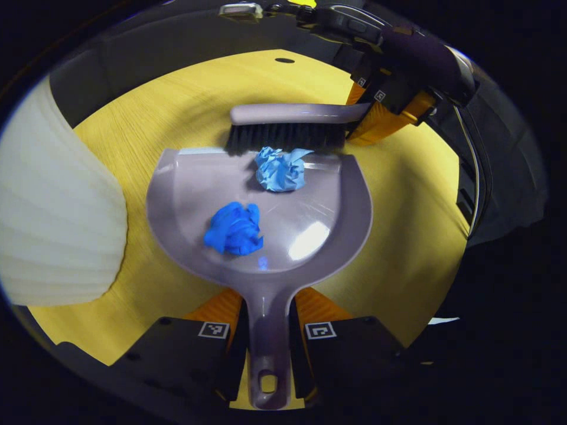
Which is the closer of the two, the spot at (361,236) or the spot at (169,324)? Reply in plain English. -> Between the spot at (361,236) and the spot at (169,324), the one that comes first in depth is the spot at (169,324).
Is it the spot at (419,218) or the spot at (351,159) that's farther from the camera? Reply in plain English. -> Comparing the spot at (419,218) with the spot at (351,159), the object at greater depth is the spot at (419,218).
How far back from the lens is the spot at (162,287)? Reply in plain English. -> From where the picture was taken, the spot at (162,287) is about 14.6 centimeters away.
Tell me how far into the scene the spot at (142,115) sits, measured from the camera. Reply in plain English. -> Relative to the camera, the spot at (142,115) sits at a depth of 20.7 centimeters.
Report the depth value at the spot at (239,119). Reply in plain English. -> The spot at (239,119) appears at a camera distance of 15.3 centimeters.
